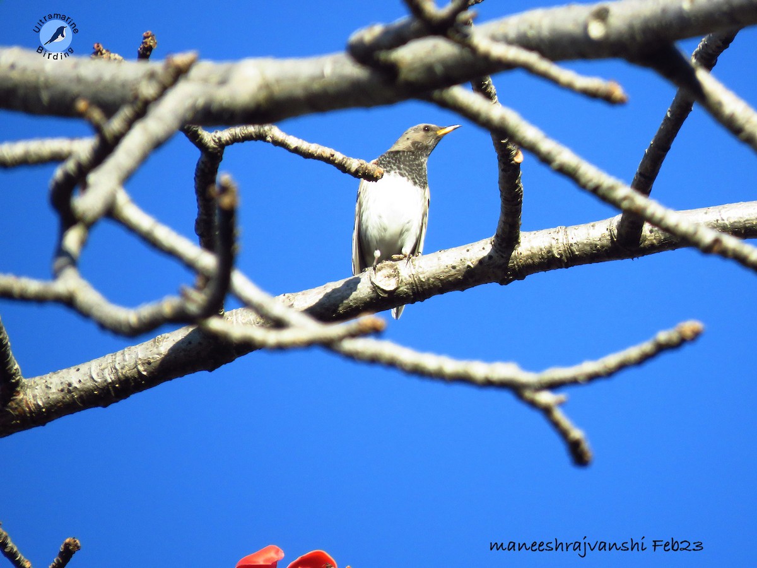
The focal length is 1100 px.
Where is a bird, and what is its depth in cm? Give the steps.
Location: (396, 201)
Edges: (391, 313), (423, 124)
Span in pixels = sqrt((423 - 391)^2 + (313 - 124)^2) = 192 px
True span: about 19.0 cm
Distance from the camera = focal length * true span / span in pixels = 1100 * 19.0 / 192 = 108.9 cm
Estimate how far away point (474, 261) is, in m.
0.730
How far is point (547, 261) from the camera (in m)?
0.725
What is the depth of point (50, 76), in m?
0.528
